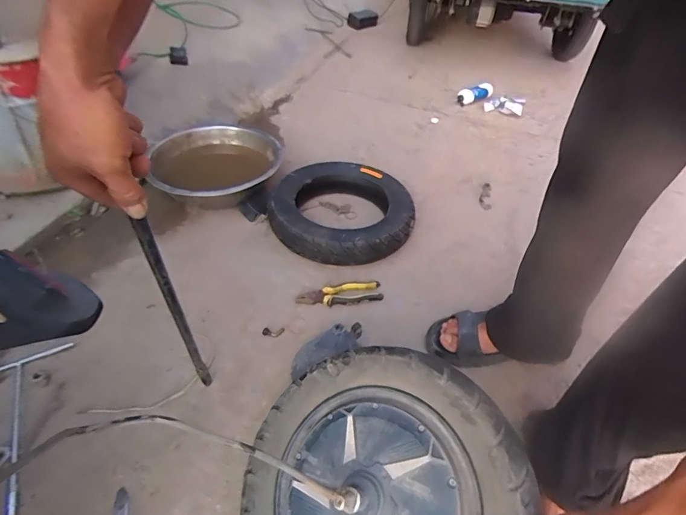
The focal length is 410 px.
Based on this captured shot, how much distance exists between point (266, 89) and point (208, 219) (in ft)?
2.718

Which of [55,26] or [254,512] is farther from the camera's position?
[254,512]

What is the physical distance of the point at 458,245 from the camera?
43.75 inches

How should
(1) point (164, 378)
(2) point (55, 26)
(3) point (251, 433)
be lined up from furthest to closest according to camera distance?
(1) point (164, 378), (3) point (251, 433), (2) point (55, 26)

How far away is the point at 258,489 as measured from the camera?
568 mm

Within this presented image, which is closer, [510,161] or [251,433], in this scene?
[251,433]

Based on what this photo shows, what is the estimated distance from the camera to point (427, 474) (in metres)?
0.487

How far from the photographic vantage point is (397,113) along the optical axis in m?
1.808

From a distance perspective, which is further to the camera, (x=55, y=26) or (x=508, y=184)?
(x=508, y=184)

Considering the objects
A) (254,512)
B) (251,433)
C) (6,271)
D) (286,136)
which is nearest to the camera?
(6,271)

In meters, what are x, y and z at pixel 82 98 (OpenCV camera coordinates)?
(-0.191, -0.116, 0.300)

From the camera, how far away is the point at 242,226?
1.102m

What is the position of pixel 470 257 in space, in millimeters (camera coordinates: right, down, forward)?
(333, -1, 1072)

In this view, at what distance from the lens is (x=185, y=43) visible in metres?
1.749

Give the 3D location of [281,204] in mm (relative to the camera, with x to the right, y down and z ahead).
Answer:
(-160, -139, 1067)

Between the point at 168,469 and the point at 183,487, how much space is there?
0.135ft

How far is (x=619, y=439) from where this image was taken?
54.4 centimetres

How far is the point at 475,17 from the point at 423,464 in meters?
2.153

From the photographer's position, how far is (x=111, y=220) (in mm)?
1123

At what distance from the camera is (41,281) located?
421mm

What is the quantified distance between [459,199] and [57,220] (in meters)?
1.162

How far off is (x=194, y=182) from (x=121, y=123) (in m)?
0.947

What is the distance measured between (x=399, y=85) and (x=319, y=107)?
440 mm
